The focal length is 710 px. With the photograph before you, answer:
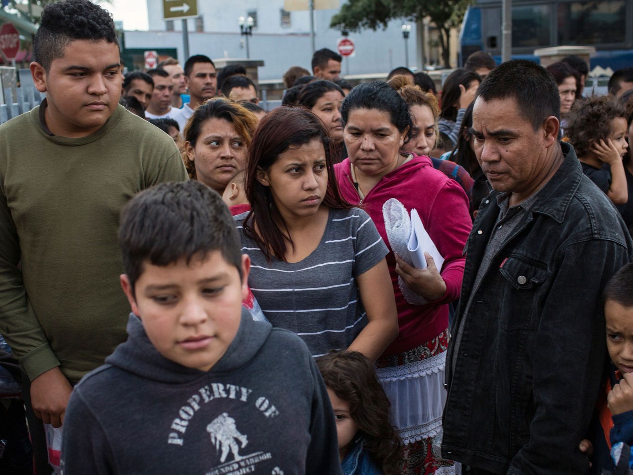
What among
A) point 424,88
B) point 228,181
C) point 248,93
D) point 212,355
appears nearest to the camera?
point 212,355

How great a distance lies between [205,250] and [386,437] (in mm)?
1614

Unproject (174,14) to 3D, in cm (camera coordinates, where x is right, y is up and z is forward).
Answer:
(-240, 375, 1190)

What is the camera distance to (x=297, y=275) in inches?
111

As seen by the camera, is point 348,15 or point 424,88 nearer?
point 424,88

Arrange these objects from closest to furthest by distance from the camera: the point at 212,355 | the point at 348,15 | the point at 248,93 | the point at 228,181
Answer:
1. the point at 212,355
2. the point at 228,181
3. the point at 248,93
4. the point at 348,15

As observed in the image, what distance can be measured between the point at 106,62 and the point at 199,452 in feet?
5.36

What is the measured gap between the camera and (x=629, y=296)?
233 centimetres

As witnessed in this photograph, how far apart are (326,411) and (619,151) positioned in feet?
9.75

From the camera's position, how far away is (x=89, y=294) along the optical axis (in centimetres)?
267

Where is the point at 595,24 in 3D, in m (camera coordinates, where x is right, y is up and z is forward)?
(7.25, 5.53, 18.31)

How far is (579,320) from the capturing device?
7.65ft

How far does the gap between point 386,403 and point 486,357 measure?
0.55 meters

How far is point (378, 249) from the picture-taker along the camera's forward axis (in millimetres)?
2921

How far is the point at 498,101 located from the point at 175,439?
5.39 ft

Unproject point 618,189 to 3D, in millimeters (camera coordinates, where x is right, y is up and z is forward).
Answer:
(1732, 274, 4048)

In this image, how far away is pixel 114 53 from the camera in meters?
2.76

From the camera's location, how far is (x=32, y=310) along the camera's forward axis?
2774 millimetres

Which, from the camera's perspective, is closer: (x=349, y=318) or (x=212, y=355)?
(x=212, y=355)

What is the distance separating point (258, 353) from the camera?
5.99 feet

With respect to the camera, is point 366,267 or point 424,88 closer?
point 366,267

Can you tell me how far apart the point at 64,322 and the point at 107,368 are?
106cm

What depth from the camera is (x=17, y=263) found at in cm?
284
